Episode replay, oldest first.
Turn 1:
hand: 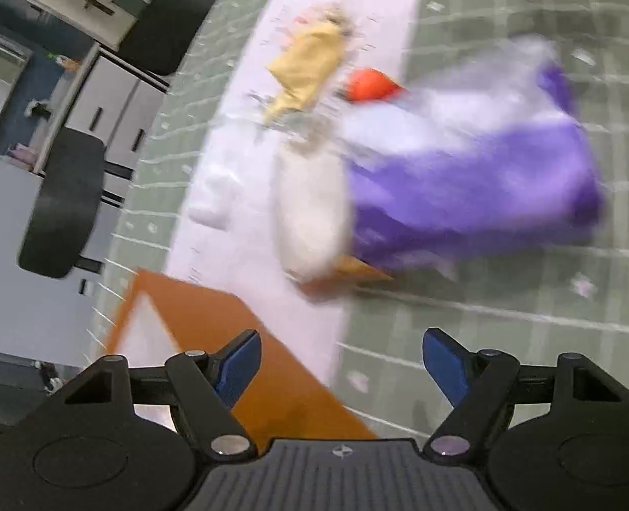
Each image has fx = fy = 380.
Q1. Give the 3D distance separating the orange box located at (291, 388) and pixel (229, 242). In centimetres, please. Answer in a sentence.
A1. The actual distance between the orange box located at (291, 388) and pixel (229, 242) is close to 18.7 cm.

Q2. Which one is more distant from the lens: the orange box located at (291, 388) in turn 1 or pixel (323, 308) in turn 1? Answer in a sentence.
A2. From the camera's viewpoint, the farther of the orange box located at (291, 388) in turn 1 and pixel (323, 308) in turn 1 is pixel (323, 308) in turn 1.

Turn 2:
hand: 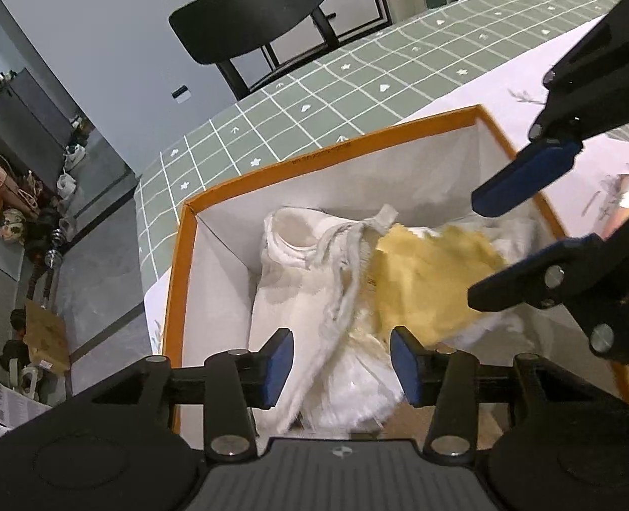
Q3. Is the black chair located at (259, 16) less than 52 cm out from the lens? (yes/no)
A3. No.

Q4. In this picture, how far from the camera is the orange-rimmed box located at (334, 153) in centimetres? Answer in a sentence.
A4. The distance between the camera and the orange-rimmed box located at (334, 153) comes out to 24.1 cm.

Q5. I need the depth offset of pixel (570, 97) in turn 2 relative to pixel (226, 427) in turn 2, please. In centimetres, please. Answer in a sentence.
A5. The front-to-back separation from pixel (226, 427) in turn 2 back to pixel (570, 97) in turn 2 is 3.7 cm.

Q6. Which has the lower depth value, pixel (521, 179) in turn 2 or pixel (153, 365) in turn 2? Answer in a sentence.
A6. Of the two, pixel (521, 179) in turn 2 and pixel (153, 365) in turn 2, the one nearest the camera is pixel (153, 365) in turn 2.

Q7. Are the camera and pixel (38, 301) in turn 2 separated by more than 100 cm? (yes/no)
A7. Yes.

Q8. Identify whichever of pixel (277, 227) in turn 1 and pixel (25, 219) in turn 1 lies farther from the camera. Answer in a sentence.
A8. Between pixel (277, 227) in turn 1 and pixel (25, 219) in turn 1, the more distant from the lens is pixel (25, 219) in turn 1.

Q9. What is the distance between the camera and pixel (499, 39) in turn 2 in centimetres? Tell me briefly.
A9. Pixel (499, 39) in turn 2 is at a depth of 44.1 cm.

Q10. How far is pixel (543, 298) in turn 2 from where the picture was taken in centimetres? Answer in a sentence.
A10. Pixel (543, 298) in turn 2 lies at roughly 10.1 cm from the camera.

